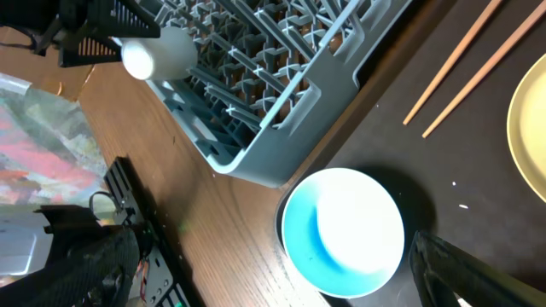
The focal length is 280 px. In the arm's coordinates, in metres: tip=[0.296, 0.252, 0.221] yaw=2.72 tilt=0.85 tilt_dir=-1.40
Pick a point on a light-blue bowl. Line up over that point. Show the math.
Light-blue bowl: at (342, 282)
Where the gripper would land: (386, 234)
Error right in the picture ≈ -0.045 m
Error up in the picture ≈ -0.046 m
Picture right, in the arm's axes = (cos(yaw), sin(yaw)) = (cos(2.72), sin(2.72)) = (-0.912, 0.409)
Picture up, in the arm's axes = (-sin(yaw), cos(yaw)) = (-0.409, -0.912)
Move = error right * picture right + error up * picture up = -0.045 * (-0.912, 0.409) + (-0.046) * (-0.409, -0.912) = (0.060, 0.024) m
Goal = tip + move = (0.296, 0.252) + (0.060, 0.024) = (0.356, 0.276) m
Length of the move = sqrt(0.060^2 + 0.024^2) = 0.065 m
Lined up before the move (within 0.02 m)? 0.065 >= 0.02, so no
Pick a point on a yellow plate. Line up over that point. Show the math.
Yellow plate: at (525, 126)
Where the gripper would land: (386, 234)
Error right in the picture ≈ 0.117 m
Error up in the picture ≈ 0.092 m
Picture right, in the arm's axes = (cos(yaw), sin(yaw)) = (cos(2.72), sin(2.72)) = (-0.912, 0.409)
Picture up, in the arm's axes = (-sin(yaw), cos(yaw)) = (-0.409, -0.912)
Move = error right * picture right + error up * picture up = 0.117 * (-0.912, 0.409) + 0.092 * (-0.409, -0.912) = (-0.144, -0.036) m
Goal = tip + move = (0.296, 0.252) + (-0.144, -0.036) = (0.152, 0.216) m
Length of the move = sqrt((-0.144)^2 + (-0.036)^2) = 0.148 m
Lined up before the move (within 0.02 m)? 0.148 >= 0.02, so no
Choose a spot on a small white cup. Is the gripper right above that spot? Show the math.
Small white cup: at (159, 58)
Where the gripper would land: (386, 234)
Error right in the picture ≈ -0.237 m
Error up in the picture ≈ 0.214 m
Picture right, in the arm's axes = (cos(yaw), sin(yaw)) = (cos(2.72), sin(2.72)) = (-0.912, 0.409)
Picture up, in the arm's axes = (-sin(yaw), cos(yaw)) = (-0.409, -0.912)
Move = error right * picture right + error up * picture up = -0.237 * (-0.912, 0.409) + 0.214 * (-0.409, -0.912) = (0.129, -0.292) m
Goal = tip + move = (0.296, 0.252) + (0.129, -0.292) = (0.425, -0.040) m
Length of the move = sqrt(0.129^2 + (-0.292)^2) = 0.319 m
Lined up (within 0.02 m)? 0.319 >= 0.02, so no
